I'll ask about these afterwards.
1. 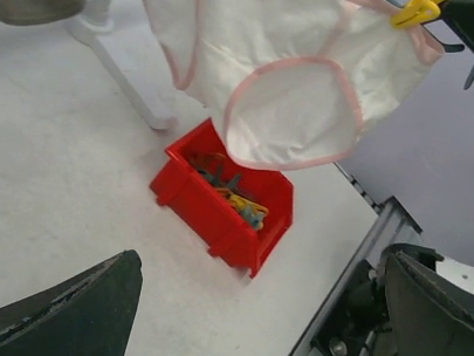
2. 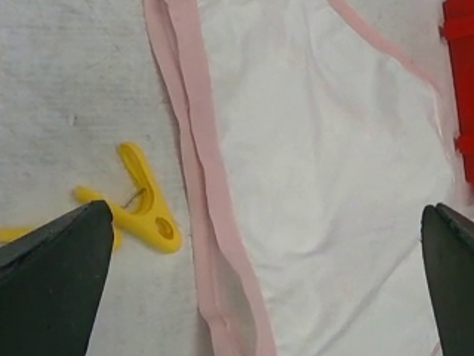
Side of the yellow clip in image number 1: right.
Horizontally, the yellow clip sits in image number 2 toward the left.
